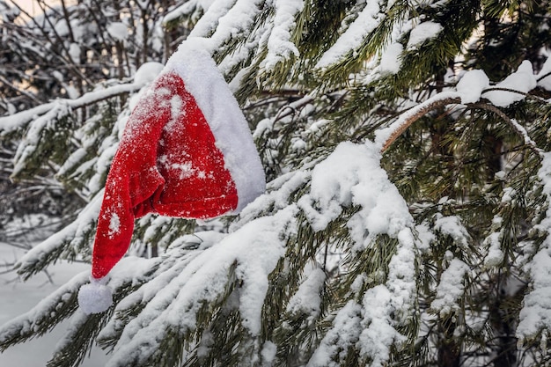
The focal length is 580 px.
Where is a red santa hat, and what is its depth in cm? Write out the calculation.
Pixel: (173, 162)
Edges: (84, 310), (224, 80)
Span in pixels = √((224 − 84)² + (310 − 80)²) = 269 px
Actual span ≈ 38.0 cm
Depth = focal length × actual span ÷ span in pixels = 580 × 38.0 ÷ 269 = 81.9 cm
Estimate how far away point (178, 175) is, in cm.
82.4
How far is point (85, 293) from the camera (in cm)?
81.1
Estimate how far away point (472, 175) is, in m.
1.06
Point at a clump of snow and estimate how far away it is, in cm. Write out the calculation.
Pixel: (355, 189)
Edges: (312, 170), (410, 222)
Span in pixels = √((410 − 312)² + (222 − 170)²) = 111 px
Actual span ≈ 13.5 cm
Depth = focal length × actual span ÷ span in pixels = 580 × 13.5 ÷ 111 = 70.5 cm
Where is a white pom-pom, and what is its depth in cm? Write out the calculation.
Pixel: (95, 297)
Edges: (84, 311), (106, 280)
Span in pixels = √((106 − 84)² + (311 − 280)²) = 38 px
Actual span ≈ 5.5 cm
Depth = focal length × actual span ÷ span in pixels = 580 × 5.5 ÷ 38 = 83.9 cm
